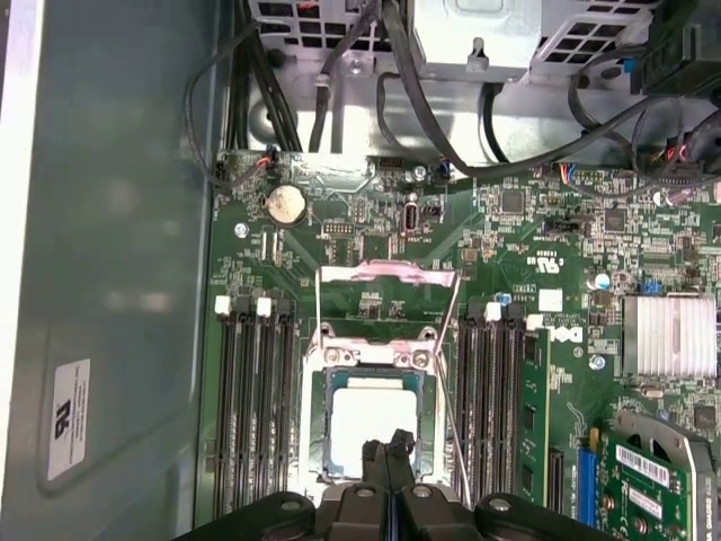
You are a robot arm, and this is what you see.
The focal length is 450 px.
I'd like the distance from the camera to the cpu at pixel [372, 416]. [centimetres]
22.8 centimetres.

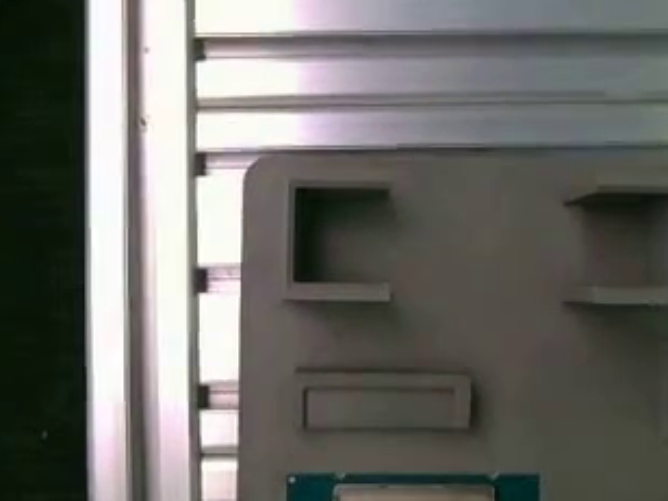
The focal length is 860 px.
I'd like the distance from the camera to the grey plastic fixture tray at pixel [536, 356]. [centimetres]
28.9 centimetres.

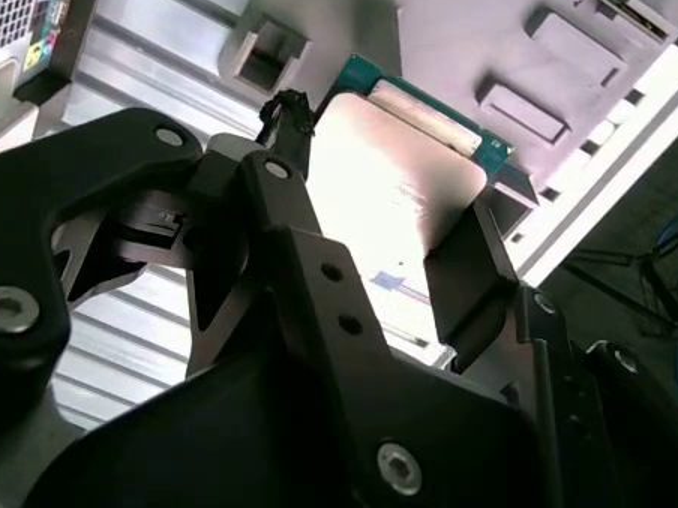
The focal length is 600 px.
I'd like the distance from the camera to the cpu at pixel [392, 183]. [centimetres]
14.2 centimetres.

